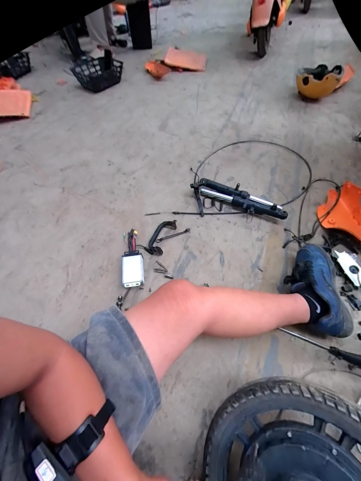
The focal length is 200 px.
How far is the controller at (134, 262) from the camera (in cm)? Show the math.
Edge pixels: (132, 229), (134, 287)
Real size across the line of sight ≈ 20.7 cm
Size in pixels = √((134 − 132)² + (287 − 229)²) = 58 px
Distance from the camera = focal length × real size ÷ size in pixels = 200 × 20.7 ÷ 58 = 71.4 cm
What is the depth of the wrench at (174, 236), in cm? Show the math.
Edge pixels: (156, 242), (190, 229)
Real size across the line of sight ≈ 14.2 cm
Size in pixels = √((190 − 156)² + (242 − 229)²) = 36 px
Distance from the camera = focal length × real size ÷ size in pixels = 200 × 14.2 ÷ 36 = 78.9 cm
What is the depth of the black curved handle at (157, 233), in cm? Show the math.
Edge pixels: (174, 219), (154, 254)
Real size across the line of sight ≈ 15.3 cm
Size in pixels = √((174 − 154)² + (254 − 219)²) = 40 px
Distance from the camera = focal length × real size ÷ size in pixels = 200 × 15.3 ÷ 40 = 76.5 cm
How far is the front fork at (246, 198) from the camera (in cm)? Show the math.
Edge pixels: (198, 184), (287, 216)
Real size across the line of sight ≈ 40.0 cm
Size in pixels = √((287 − 198)² + (216 − 184)²) = 95 px
Distance from the camera = focal length × real size ÷ size in pixels = 200 × 40.0 ÷ 95 = 84.2 cm
